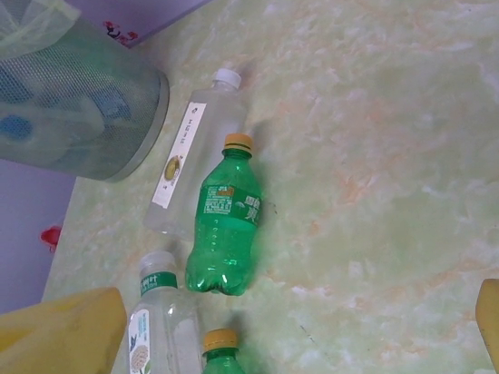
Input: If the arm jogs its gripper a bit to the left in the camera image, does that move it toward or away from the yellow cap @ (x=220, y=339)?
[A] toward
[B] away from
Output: [A]
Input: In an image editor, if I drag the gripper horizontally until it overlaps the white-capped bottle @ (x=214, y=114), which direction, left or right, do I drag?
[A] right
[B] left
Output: [B]
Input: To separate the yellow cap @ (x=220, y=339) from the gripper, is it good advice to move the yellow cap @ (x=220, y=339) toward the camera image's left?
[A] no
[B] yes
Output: [B]
